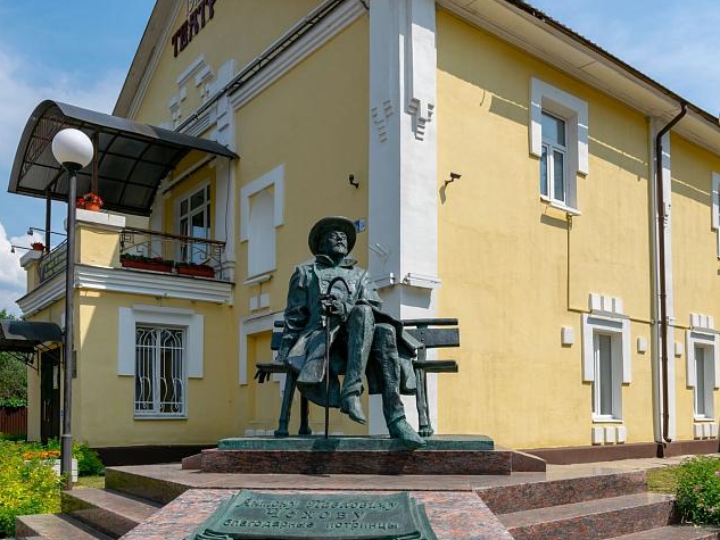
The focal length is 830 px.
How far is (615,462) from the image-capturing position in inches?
531

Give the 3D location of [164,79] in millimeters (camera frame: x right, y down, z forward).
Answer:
(-4709, -4600, 20044)

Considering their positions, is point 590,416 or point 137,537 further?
point 590,416

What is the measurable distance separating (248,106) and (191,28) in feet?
15.2

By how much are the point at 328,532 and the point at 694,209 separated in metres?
14.8

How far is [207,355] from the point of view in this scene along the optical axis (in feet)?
48.7

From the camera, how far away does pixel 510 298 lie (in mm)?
12355

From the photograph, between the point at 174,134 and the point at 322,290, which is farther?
the point at 174,134

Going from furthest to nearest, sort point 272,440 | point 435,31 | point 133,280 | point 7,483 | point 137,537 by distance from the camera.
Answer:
point 133,280
point 435,31
point 7,483
point 272,440
point 137,537

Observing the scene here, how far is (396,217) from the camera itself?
11007mm

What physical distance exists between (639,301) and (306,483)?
36.5 feet

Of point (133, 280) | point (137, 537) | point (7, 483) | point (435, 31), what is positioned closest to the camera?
point (137, 537)

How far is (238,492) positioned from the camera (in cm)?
495

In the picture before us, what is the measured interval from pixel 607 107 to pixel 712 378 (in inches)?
243

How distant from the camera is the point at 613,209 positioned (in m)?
14.6

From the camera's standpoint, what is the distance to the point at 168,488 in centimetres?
555

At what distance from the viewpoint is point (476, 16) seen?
1232 cm

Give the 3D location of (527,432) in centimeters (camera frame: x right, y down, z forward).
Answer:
(247, 240, 1229)

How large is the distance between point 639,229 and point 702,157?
343 cm

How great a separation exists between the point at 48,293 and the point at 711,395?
13119mm

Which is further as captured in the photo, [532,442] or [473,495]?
[532,442]

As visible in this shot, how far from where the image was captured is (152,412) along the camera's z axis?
46.6 feet

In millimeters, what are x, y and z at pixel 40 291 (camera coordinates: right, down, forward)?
(-6031, 408, 15715)
